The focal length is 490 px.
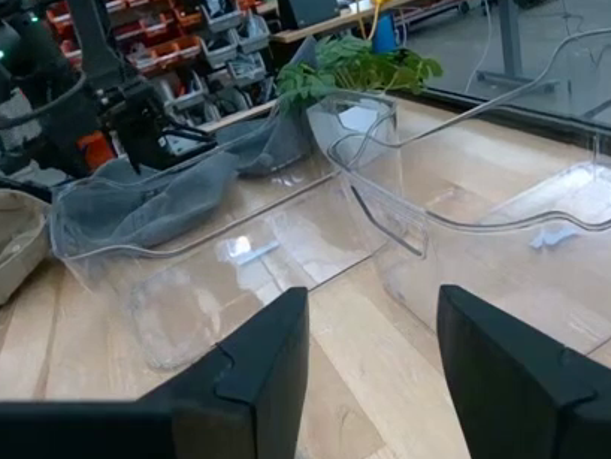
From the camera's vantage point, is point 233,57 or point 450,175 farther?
point 233,57

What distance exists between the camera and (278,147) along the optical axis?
568mm

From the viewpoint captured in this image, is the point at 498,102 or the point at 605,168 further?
the point at 498,102

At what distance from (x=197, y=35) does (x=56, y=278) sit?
6.952 feet

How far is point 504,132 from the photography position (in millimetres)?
504

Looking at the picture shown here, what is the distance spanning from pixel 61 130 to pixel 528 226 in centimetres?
43.9

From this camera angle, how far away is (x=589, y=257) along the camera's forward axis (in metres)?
0.301

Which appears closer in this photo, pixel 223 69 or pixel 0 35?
pixel 0 35

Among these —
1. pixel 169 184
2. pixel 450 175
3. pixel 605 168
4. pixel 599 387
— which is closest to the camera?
pixel 599 387

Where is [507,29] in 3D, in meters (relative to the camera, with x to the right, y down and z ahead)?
(1.292, -1.281, 2.976)

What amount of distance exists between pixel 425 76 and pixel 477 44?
3.790 m

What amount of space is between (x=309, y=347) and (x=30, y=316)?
31.0 centimetres

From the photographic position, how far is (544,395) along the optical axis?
0.199ft

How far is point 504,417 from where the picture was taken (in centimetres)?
7.2

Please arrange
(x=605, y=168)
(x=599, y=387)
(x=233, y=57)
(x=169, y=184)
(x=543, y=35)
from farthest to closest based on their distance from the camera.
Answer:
(x=543, y=35) > (x=233, y=57) > (x=169, y=184) > (x=605, y=168) > (x=599, y=387)

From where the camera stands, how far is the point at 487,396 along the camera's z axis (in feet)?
0.255

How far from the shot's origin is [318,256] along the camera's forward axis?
401 mm

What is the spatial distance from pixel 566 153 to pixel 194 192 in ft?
1.243

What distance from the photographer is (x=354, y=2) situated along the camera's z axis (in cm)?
260.2

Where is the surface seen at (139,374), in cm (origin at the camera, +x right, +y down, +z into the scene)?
(-11.6, 10.1, 33.9)

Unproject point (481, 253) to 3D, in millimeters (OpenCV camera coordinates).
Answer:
(127, 17, 339)

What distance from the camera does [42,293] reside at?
502mm

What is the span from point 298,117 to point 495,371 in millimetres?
486
